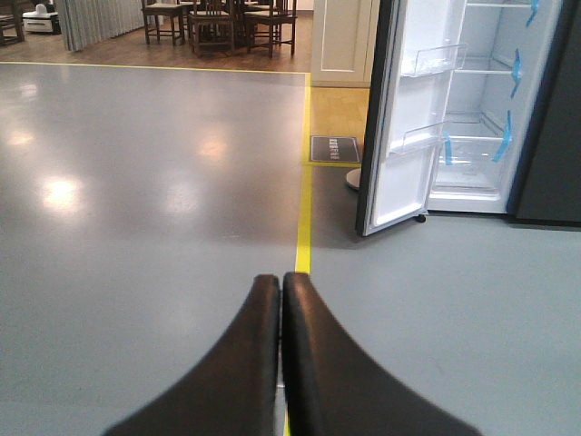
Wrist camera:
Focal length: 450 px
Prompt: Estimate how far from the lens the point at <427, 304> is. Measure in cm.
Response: I'd say 148.2 centimeters.

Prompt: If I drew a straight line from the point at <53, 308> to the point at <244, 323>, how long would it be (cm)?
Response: ~158.3 centimeters

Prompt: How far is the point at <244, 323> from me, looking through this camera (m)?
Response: Around 0.090 meters.

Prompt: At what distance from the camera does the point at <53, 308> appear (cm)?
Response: The point at <53, 308> sits about 145.8 centimeters away.

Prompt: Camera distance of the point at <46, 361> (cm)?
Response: Approximately 126.4 centimeters.

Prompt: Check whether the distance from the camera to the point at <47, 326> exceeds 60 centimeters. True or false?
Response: true

